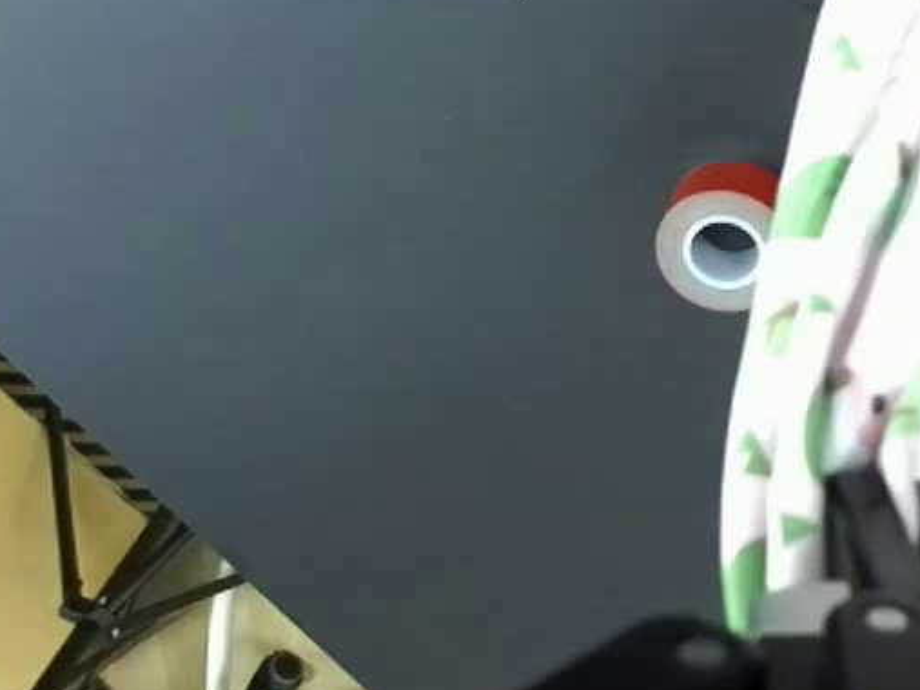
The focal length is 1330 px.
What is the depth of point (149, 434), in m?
0.650
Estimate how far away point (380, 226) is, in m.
0.550
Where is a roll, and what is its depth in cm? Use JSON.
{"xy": [724, 198], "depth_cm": 48.6}
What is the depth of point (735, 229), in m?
0.503
